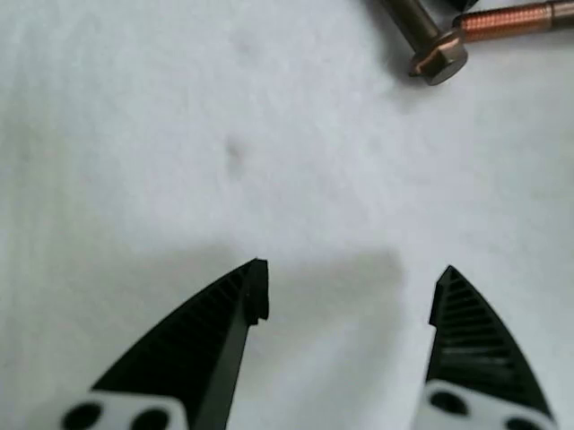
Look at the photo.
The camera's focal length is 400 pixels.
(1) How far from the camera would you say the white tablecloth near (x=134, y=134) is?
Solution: 16.2 centimeters
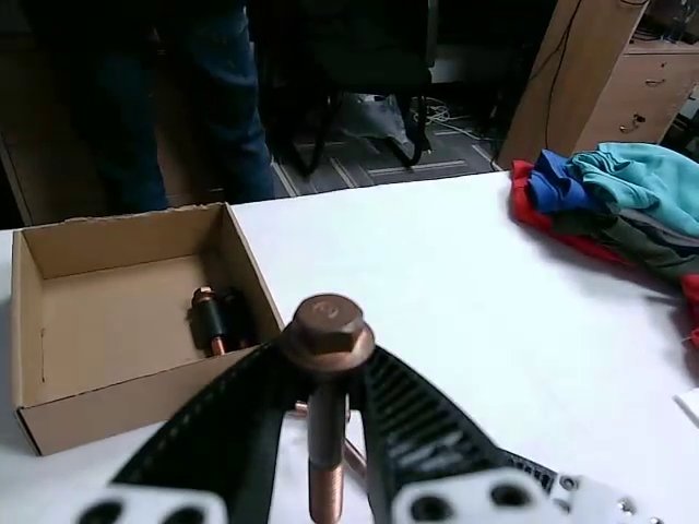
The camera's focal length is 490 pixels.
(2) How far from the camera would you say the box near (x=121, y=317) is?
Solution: 37.6 centimeters
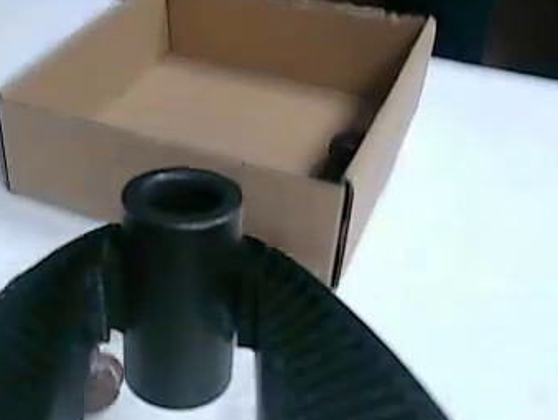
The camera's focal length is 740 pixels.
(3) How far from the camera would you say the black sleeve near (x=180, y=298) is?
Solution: 12.5 centimeters
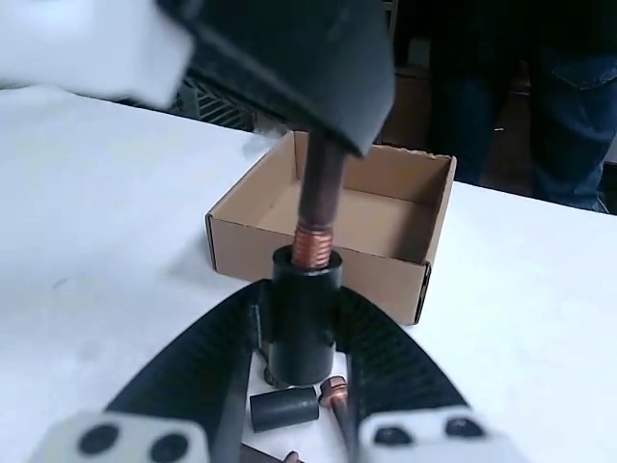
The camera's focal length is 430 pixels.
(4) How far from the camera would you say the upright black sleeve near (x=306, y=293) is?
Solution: 12.3 centimeters
